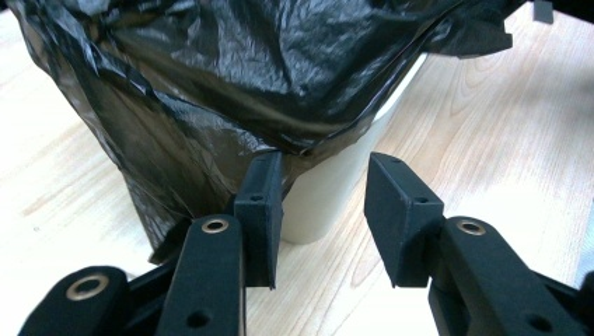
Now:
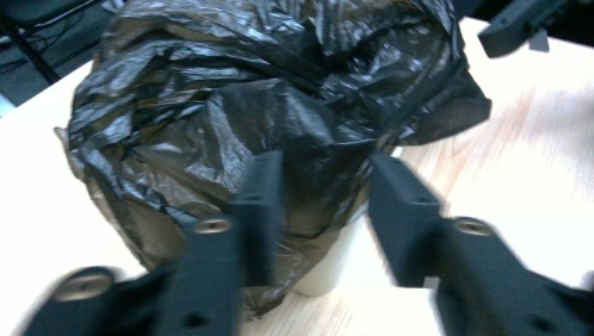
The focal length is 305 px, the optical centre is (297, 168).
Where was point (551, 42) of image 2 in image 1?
[556, 16]
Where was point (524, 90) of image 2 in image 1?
[526, 58]
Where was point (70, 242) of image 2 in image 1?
[34, 176]
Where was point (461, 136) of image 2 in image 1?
[461, 96]
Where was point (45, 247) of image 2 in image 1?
[3, 179]
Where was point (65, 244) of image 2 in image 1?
[27, 177]
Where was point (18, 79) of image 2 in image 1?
out of view
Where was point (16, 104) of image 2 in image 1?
out of view
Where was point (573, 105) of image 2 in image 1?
[573, 76]
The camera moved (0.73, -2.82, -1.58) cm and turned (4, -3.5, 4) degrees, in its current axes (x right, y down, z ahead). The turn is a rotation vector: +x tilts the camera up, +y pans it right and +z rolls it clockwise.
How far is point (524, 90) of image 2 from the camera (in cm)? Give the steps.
Match in image 1: (526, 58)
Lens distortion: small
With the camera's turn undone = (526, 58) rotated by (-4, 3.5, -4) degrees = (542, 60)
Disparity in y = 60 - 90 = -30 px
Pixels from centre = 60 - 168 = -108 px
Depth = (focal length * move down - pixels from centre * move ahead) / disparity = (305 * (-2.82) - (-108) * (-1.58)) / (-30) = (-860.1 - 170.64) / (-30) = -1030.74 / (-30) = 34.4 cm
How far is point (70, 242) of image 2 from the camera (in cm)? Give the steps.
Match in image 1: (34, 176)
Lens distortion: small
With the camera's turn undone = (34, 176) rotated by (-4, 3.5, -4) degrees = (65, 213)
Disparity in y = 213 - 242 = -29 px
Pixels from centre = 213 - 168 = 45 px
Depth = (focal length * move down - pixels from centre * move ahead) / disparity = (305 * (-2.82) - 45 * (-1.58)) / (-29) = (-860.1 - (-71.1)) / (-29) = -789 / (-29) = 27.2 cm
